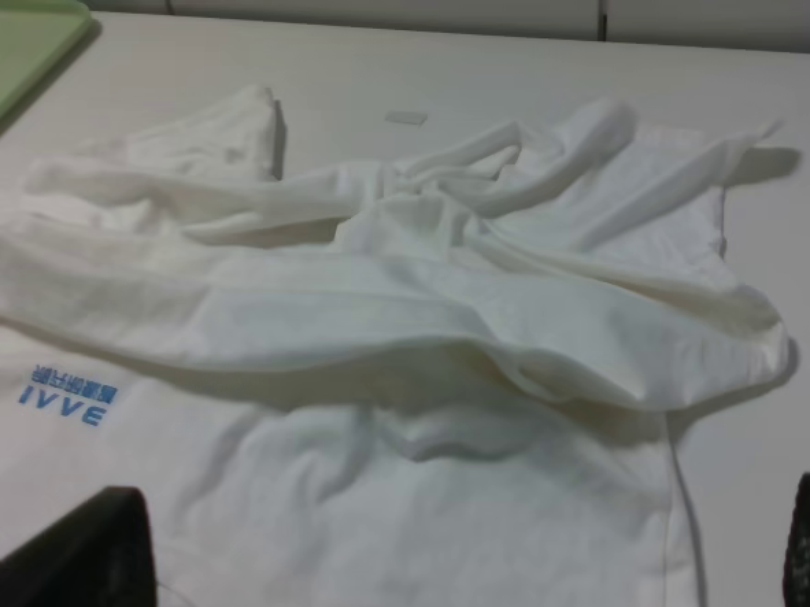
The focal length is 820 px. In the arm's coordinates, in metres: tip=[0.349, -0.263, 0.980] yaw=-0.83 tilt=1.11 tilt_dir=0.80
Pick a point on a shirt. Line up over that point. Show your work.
Shirt: pixel (451, 550)
Going straight down, the gripper lands: below the image
Gap right in the image ~ -0.028 m
Gap up in the image ~ 0.122 m
Image right, in the arm's axes = (cos(yaw), sin(yaw)) = (cos(-0.83), sin(-0.83)) = (0.675, -0.738)
Image up, in the arm's axes = (-sin(yaw), cos(yaw)) = (0.738, 0.675)
Move = gap right * image right + gap up * image up = -0.028 * (0.675, -0.738) + 0.122 * (0.738, 0.675) = (0.071, 0.103) m
New position = tip + move = (0.349, -0.263) + (0.071, 0.103) = (0.420, -0.160) m
Length of the move = sqrt(0.071**2 + 0.103**2) = 0.125 m
Lined up before moving (within 0.02 m)? 0.125 >= 0.02, so no
